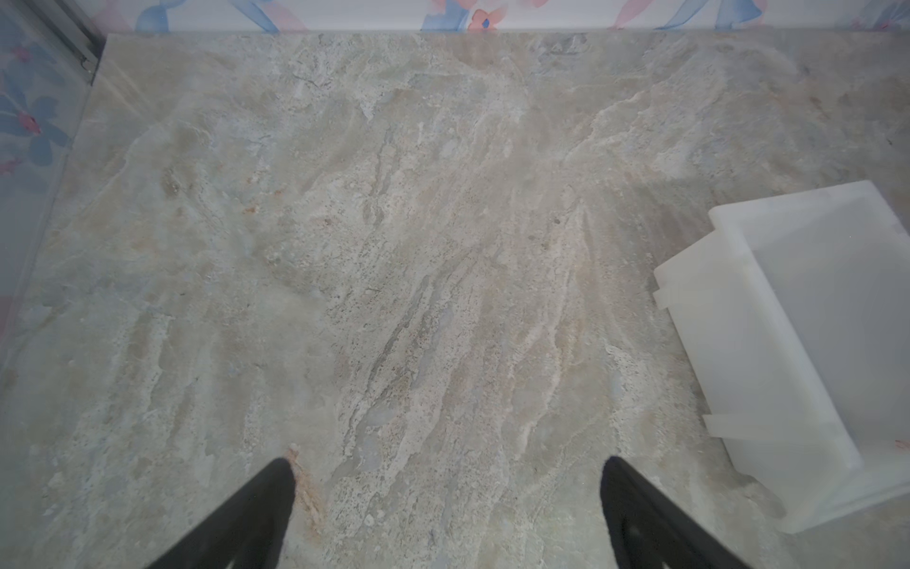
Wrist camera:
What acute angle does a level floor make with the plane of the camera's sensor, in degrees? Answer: 19
